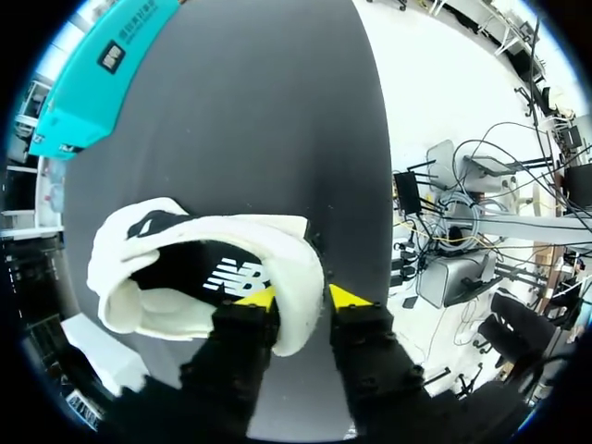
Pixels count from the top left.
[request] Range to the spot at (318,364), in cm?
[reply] 19.8
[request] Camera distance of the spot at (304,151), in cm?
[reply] 18.9
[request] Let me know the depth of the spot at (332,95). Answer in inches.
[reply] 7.4
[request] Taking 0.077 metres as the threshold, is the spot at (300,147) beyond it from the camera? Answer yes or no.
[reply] yes
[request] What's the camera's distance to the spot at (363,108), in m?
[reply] 0.188
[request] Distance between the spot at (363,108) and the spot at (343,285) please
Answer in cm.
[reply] 19.7
